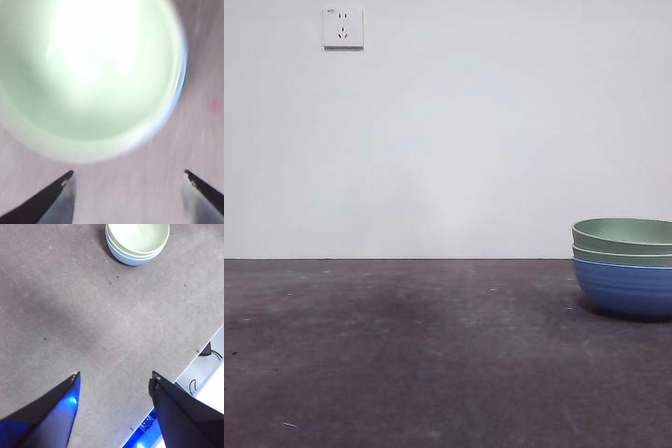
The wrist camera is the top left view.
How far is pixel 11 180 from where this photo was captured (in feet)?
1.04

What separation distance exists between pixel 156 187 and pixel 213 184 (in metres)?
0.05

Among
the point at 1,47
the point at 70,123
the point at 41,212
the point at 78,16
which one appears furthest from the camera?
the point at 78,16

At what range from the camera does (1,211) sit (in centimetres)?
32.1

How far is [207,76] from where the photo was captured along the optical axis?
0.847 feet

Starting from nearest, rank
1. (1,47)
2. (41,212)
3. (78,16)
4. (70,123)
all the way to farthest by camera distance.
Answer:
(41,212), (1,47), (70,123), (78,16)

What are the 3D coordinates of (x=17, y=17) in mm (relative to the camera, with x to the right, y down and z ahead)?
(-70, -71, 239)

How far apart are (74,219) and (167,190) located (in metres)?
0.09

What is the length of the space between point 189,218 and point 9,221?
0.07 m

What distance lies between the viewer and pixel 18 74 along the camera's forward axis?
243mm

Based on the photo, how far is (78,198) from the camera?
0.965 feet

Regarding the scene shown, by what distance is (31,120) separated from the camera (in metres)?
0.23

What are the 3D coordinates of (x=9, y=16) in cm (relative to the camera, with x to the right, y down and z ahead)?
(-7.4, -6.9, 23.3)

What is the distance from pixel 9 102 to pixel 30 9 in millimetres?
76

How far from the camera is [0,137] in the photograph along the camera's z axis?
1.066ft

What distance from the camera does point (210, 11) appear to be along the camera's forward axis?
259mm

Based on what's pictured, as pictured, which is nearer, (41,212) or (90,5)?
(41,212)

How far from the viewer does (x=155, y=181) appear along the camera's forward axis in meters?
0.27

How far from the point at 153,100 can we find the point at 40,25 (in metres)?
0.12

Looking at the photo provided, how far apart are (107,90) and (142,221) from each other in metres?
0.12

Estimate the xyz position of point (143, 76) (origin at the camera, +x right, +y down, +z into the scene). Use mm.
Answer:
(25, -28, 244)

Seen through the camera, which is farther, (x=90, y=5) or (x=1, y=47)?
(x=90, y=5)

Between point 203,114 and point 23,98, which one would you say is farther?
point 203,114
